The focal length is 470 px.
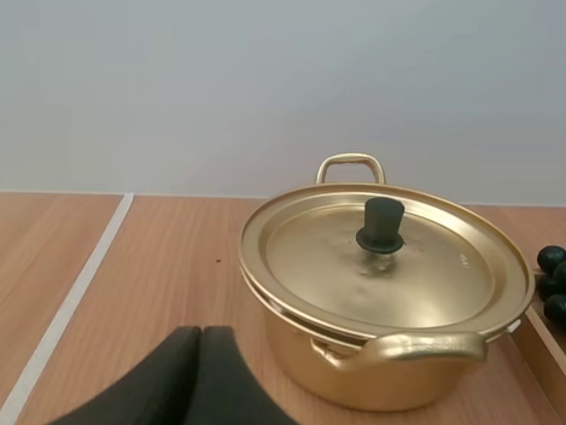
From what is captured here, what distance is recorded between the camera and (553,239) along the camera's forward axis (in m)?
0.446

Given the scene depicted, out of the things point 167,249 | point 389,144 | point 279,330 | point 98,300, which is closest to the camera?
point 279,330

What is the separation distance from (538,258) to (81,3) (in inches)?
16.77

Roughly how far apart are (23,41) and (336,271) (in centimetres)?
36.1

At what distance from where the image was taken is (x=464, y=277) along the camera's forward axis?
0.883 feet

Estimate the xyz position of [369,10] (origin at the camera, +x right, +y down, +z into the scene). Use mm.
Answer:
(73, -172, 412)

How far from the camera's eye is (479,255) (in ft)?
0.962

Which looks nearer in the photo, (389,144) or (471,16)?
(471,16)

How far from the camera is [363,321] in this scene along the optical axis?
0.226 m

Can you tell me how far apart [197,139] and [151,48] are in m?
0.093

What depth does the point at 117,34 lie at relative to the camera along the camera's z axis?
41.9 centimetres

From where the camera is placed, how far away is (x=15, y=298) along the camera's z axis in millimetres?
339

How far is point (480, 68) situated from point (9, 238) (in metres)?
0.454

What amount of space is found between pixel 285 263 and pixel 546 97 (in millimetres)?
331

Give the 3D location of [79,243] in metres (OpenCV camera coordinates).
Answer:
(-0.183, 0.028, 0.411)

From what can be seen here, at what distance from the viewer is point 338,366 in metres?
0.228

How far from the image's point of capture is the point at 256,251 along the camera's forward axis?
27.9 cm

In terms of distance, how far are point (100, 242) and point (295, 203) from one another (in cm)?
19.2

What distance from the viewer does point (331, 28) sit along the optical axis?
41.9 centimetres

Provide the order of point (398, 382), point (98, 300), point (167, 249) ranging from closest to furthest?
point (398, 382)
point (98, 300)
point (167, 249)

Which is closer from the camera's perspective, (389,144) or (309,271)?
(309,271)

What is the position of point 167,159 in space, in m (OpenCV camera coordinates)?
(-0.119, -0.053, 0.479)

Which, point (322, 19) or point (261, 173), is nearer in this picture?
point (322, 19)
